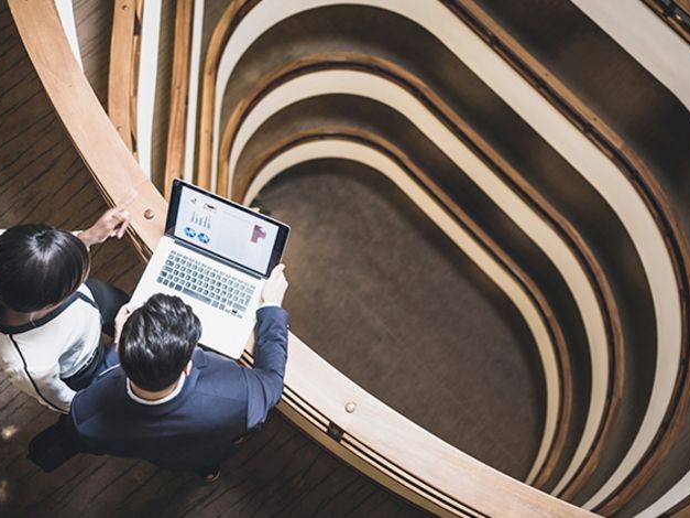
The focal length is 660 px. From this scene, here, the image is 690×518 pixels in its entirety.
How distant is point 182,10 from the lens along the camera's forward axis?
172 inches

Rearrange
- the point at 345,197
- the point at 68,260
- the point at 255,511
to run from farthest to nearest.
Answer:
the point at 345,197, the point at 255,511, the point at 68,260

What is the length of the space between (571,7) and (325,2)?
7.12 ft

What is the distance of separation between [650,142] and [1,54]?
4968mm

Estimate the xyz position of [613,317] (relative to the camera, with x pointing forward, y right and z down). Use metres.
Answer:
(6.12, 2.44, 0.54)

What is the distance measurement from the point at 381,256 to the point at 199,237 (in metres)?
4.88

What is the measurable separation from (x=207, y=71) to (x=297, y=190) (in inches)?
111

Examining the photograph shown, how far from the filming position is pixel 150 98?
400 centimetres

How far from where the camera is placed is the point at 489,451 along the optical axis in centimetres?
682

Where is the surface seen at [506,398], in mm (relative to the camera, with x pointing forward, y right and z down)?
(7120, 1721, 1483)

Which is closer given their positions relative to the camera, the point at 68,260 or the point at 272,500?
the point at 68,260

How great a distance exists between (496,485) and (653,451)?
2.64m

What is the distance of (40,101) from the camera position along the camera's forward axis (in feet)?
10.9

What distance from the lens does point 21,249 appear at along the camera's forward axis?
1.89 meters

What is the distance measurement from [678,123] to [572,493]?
3029 mm

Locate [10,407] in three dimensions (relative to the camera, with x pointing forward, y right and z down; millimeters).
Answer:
(2878, -1472, 652)

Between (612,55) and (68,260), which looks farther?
(612,55)

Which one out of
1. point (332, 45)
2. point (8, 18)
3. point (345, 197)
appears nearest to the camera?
point (8, 18)

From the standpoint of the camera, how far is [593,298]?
638 centimetres

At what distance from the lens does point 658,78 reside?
525cm

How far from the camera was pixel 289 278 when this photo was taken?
708 centimetres

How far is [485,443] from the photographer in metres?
6.85

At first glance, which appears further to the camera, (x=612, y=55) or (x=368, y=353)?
(x=368, y=353)
